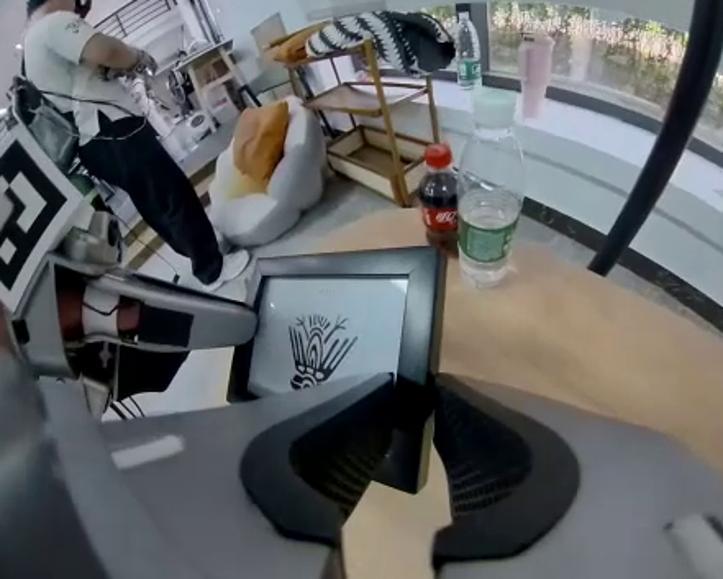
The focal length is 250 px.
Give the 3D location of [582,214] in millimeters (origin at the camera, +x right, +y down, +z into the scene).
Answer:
(750, -247, 610)

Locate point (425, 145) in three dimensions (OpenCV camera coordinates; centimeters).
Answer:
(27.9, -67.8, 101.6)

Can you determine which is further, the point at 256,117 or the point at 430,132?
the point at 256,117

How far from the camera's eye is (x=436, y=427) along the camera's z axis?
103 mm

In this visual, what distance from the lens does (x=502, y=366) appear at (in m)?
0.244

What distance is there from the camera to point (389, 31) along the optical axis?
0.502 metres

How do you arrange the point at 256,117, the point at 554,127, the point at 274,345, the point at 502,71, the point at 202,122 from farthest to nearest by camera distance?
1. the point at 202,122
2. the point at 256,117
3. the point at 502,71
4. the point at 554,127
5. the point at 274,345

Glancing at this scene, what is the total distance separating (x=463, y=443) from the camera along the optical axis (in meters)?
0.083

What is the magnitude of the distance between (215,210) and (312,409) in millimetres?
1589

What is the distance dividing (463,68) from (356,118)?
850mm

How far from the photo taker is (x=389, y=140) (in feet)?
2.608

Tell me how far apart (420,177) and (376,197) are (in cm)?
26.4

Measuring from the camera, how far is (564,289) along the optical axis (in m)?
0.252

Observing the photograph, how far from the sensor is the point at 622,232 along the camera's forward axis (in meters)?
0.292

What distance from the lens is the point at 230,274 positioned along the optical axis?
4.039ft

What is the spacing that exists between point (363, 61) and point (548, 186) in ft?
4.648

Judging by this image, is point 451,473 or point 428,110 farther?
point 428,110

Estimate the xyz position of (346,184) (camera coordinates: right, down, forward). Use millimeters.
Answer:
(-98, -587, 1337)

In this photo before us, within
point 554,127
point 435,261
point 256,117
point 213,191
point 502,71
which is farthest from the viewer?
point 213,191

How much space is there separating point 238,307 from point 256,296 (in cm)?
1.6

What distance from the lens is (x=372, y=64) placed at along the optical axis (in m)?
0.575

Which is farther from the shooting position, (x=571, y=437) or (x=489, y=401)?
(x=489, y=401)

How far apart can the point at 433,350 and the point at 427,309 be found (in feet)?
0.064
